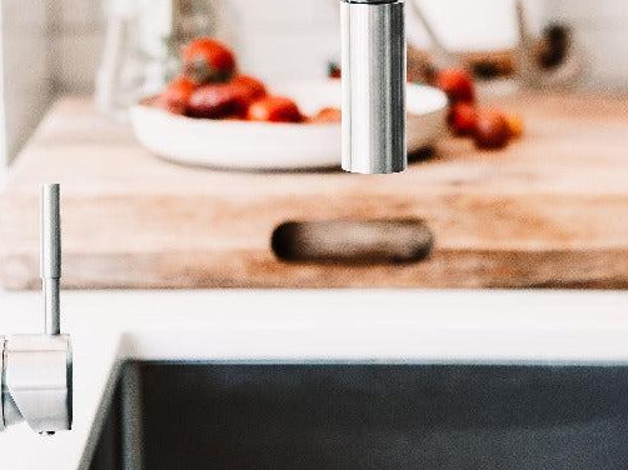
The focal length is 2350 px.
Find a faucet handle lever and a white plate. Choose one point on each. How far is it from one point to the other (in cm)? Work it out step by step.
Faucet handle lever: at (50, 256), depth ≈ 107.0 cm
White plate: at (278, 138), depth ≈ 150.4 cm
Offset across the image ≈ 14.0 cm
Depth offset = 150.4 - 107.0 = 43.4 cm
Distance = √(offset across the image² + depth offset²) = √(14.0² + 43.4²) = 45.6 cm
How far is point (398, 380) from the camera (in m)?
1.327
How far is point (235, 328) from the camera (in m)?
1.332
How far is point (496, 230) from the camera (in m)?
1.422
